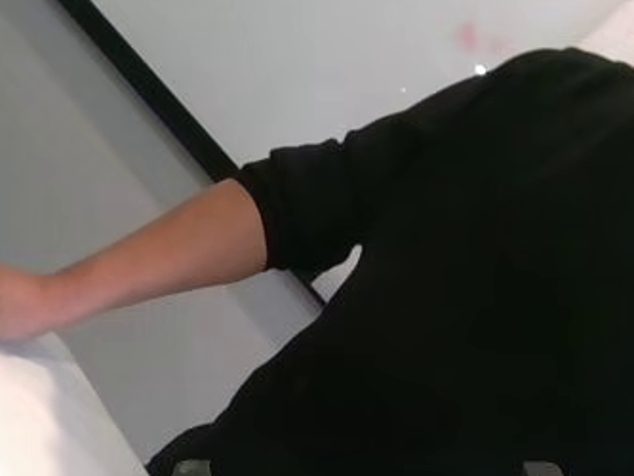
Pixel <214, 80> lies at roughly 5 ft from the camera.
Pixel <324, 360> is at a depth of 2 ft.
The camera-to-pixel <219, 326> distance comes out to 5 ft.
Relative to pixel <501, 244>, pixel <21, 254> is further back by 3 ft.
